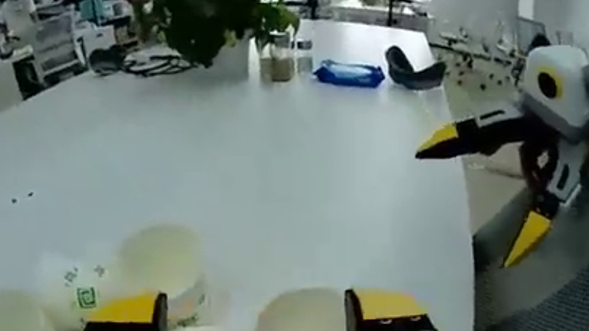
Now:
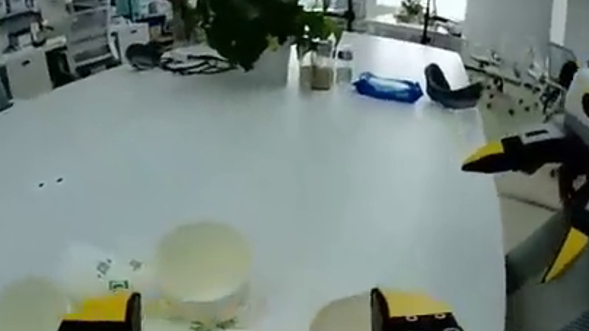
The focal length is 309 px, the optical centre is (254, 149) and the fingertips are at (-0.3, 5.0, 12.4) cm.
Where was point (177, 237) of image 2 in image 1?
[138, 241]
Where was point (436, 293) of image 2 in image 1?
[409, 290]
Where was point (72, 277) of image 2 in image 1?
[44, 288]
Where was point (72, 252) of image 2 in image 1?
[43, 265]
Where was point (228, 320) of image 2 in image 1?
[189, 317]
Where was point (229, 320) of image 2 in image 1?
[190, 317]
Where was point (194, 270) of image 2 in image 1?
[153, 271]
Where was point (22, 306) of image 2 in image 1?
[3, 319]
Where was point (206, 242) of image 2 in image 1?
[164, 244]
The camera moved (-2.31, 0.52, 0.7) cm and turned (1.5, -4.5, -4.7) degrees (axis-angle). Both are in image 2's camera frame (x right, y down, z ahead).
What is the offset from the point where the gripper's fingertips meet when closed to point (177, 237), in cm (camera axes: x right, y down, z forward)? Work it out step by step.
Same point in image 1: (138, 241)
Lens distortion: too large to triangulate
Estimated depth: about 21.0 cm
Right of the camera: about -5.5 cm
Down from the camera: about 6.3 cm
From the fingertips = (right, down, depth) - fingertips = (-5.5, 6.3, 21.0) - (-0.3, 5.0, 12.4) = (-5.2, 1.3, 8.6) cm
If I closed now, would that point be between the fingertips? no
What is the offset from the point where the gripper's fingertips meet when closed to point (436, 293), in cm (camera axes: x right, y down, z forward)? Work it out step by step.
Same point in image 1: (409, 290)
Lens distortion: too large to triangulate
Estimated depth: about 23.5 cm
Right of the camera: about 17.6 cm
Down from the camera: about 13.9 cm
From the fingertips = (right, down, depth) - fingertips = (17.6, 13.9, 23.5) - (-0.3, 5.0, 12.4) = (17.9, 8.9, 11.1) cm
If I closed now, would that point be between the fingertips? no
